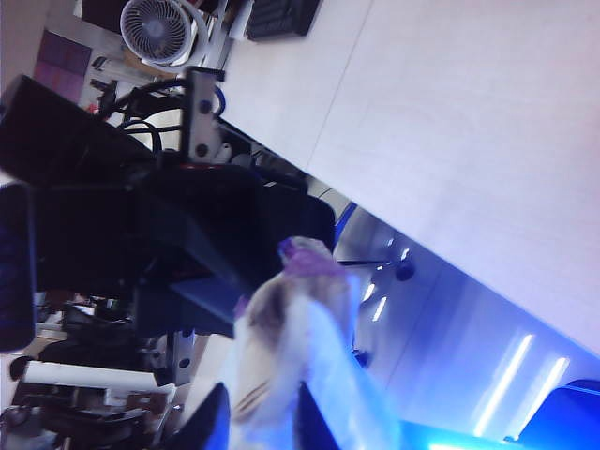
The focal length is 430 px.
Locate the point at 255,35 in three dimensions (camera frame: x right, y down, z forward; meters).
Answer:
(-0.111, -0.420, 0.954)

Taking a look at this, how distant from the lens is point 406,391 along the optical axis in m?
1.358

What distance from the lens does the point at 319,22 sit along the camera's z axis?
2.287ft

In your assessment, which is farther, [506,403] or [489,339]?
[489,339]

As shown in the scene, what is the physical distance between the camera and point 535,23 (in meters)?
0.305

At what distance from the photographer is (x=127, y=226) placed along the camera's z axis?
21.1 cm

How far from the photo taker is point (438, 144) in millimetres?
360

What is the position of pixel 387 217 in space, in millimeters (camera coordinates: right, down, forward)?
(76, -6, 396)

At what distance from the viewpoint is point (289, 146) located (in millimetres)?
666

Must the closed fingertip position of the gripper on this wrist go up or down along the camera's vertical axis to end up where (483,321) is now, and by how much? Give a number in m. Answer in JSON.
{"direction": "down", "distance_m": 0.227}

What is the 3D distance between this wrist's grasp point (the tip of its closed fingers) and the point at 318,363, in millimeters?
18

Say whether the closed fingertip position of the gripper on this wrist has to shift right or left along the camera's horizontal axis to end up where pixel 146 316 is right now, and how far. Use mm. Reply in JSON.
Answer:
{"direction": "left", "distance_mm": 67}

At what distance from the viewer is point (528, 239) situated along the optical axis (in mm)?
263

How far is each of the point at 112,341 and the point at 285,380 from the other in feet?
12.391

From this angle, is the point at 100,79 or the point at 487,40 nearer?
the point at 487,40

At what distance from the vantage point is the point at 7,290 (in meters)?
0.171

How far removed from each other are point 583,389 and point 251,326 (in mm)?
942

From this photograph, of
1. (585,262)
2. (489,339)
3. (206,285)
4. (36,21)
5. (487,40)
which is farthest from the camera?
(36,21)

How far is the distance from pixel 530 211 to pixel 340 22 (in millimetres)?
459

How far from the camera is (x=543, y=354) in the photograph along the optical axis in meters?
0.995

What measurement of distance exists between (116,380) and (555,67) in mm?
3575

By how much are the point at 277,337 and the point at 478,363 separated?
1190mm

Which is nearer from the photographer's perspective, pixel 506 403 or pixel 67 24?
pixel 506 403

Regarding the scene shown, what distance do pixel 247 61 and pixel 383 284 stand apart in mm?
928

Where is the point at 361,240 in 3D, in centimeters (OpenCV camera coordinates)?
(23.7, 7.1, 179.6)

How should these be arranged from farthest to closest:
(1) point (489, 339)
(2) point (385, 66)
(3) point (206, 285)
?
(1) point (489, 339) → (2) point (385, 66) → (3) point (206, 285)

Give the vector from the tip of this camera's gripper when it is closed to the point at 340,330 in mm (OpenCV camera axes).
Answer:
(18, -8, 19)
